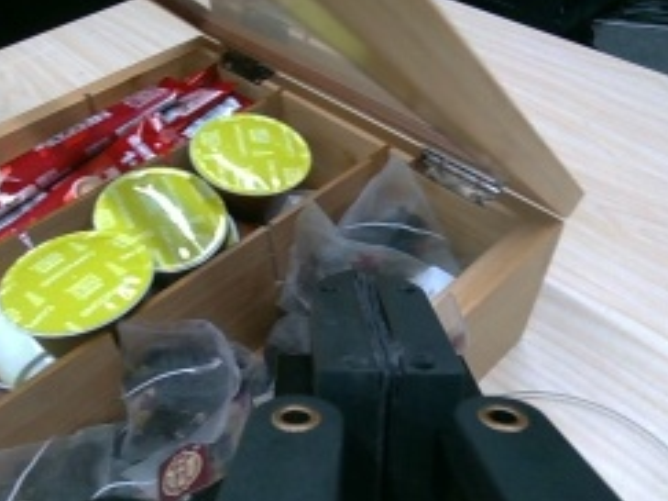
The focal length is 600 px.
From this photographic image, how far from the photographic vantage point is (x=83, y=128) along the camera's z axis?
267mm

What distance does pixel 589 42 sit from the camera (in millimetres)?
1820

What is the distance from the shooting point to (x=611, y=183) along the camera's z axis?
366 millimetres

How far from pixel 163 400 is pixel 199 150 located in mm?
112

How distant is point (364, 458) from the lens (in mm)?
79

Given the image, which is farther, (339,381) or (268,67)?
(268,67)

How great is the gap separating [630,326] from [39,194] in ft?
0.913

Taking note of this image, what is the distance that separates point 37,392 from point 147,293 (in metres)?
0.047

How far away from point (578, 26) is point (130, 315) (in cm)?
184.6

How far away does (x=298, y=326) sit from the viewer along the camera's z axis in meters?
0.229

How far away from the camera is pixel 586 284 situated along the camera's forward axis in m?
0.309

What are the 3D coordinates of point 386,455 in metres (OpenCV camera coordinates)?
(0.007, 0.028, 0.080)

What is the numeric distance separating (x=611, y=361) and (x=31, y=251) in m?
0.250

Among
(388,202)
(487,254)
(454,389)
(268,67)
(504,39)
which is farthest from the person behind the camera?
(504,39)

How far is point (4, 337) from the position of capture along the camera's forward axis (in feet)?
0.718

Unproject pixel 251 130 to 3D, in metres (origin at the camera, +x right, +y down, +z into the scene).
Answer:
(-0.037, -0.054, 0.271)

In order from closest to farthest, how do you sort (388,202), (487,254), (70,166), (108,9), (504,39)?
(487,254), (388,202), (70,166), (504,39), (108,9)

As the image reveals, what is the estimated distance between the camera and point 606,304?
0.300 meters

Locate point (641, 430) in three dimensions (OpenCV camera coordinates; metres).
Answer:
(0.128, 0.075, 0.249)

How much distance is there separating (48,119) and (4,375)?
0.427 ft

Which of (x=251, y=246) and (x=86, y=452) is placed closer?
(x=86, y=452)

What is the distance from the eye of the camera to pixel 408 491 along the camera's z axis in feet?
0.260

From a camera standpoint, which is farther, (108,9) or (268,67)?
(108,9)
